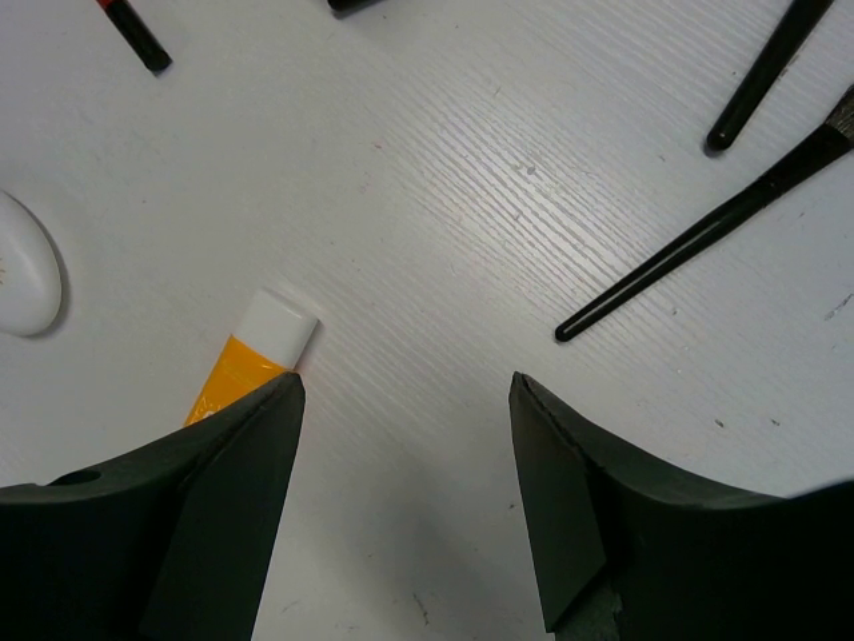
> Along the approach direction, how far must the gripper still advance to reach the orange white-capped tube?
Estimated 6.8cm.
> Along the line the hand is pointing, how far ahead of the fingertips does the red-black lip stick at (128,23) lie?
Close to 21.3cm.
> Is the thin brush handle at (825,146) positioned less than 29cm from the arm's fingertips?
yes
